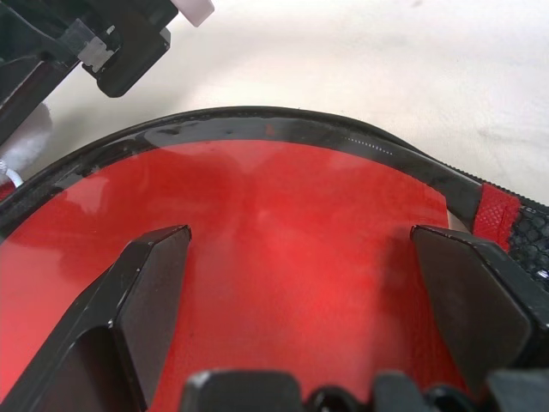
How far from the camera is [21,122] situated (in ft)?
0.415

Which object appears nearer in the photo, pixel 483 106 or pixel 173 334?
pixel 173 334

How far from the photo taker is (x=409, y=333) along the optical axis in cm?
8.8

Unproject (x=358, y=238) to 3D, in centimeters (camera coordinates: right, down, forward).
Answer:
(2.7, 0.9, 10.6)

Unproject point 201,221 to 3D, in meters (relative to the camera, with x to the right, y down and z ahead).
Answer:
(-0.024, 0.003, 0.113)

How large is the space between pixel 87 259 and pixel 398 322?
3.91 inches

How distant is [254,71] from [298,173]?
8.9cm

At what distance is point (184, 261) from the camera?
3.98 inches

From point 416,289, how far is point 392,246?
0.015 meters

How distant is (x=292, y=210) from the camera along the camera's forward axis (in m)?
0.113

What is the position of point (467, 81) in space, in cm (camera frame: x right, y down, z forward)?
(9.2, -6.2, 15.7)

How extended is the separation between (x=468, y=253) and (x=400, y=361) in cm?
3.3

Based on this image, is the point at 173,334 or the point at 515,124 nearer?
the point at 173,334

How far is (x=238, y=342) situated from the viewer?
90 mm

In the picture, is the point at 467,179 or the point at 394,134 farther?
the point at 394,134

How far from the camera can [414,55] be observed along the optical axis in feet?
0.572

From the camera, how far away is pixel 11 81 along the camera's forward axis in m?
0.110

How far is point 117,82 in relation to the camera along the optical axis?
132mm

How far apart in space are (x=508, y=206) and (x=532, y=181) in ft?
0.122

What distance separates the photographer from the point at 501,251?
72 millimetres

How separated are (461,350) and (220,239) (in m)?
0.071
